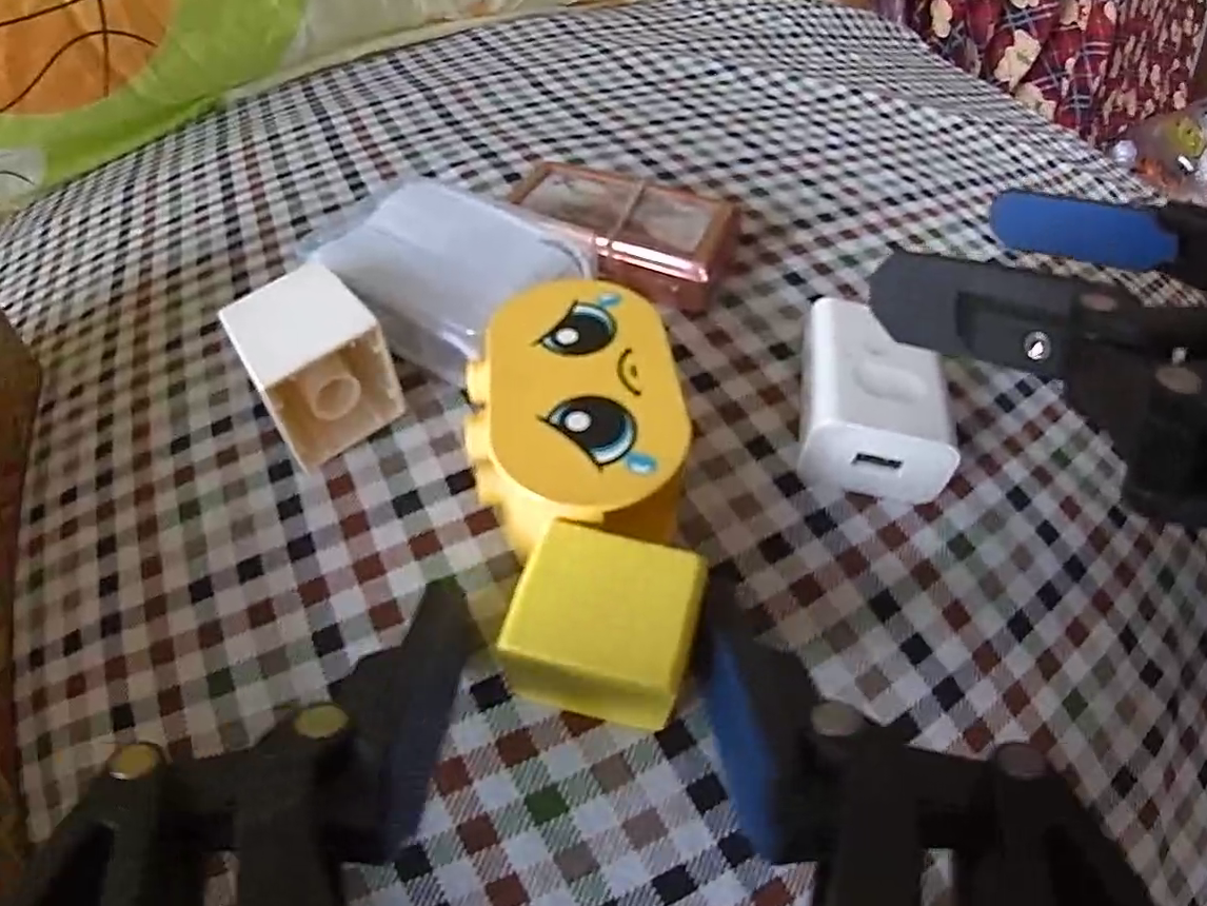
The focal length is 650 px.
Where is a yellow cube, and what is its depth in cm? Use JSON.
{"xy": [596, 635], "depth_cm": 9.6}
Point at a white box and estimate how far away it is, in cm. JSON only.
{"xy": [316, 355], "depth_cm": 13.2}
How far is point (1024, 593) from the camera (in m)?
0.124
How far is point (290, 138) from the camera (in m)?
0.276
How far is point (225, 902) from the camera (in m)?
0.085
